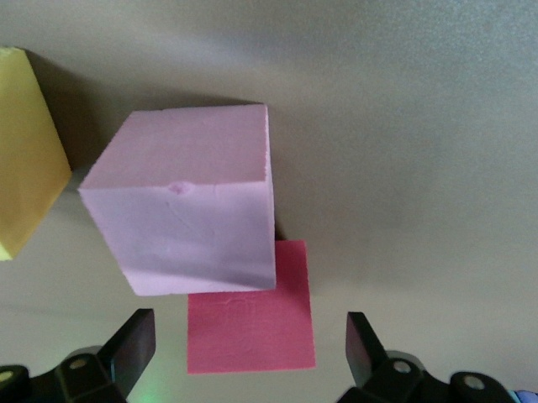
(1) Which object has the larger distance to the gripper's fingertips, the pink block at pixel (185, 210) or the yellow block at pixel (26, 184)?
Solution: yellow block
(2) With respect to the image's vertical axis, is the pink block at pixel (185, 210) displaced down or up from the red block at pixel (250, 306)?
Solution: up
(3) Compared to the red block at pixel (250, 306), does the yellow block at pixel (26, 184) lie to the left or the right in this wrist-camera image?
Solution: left
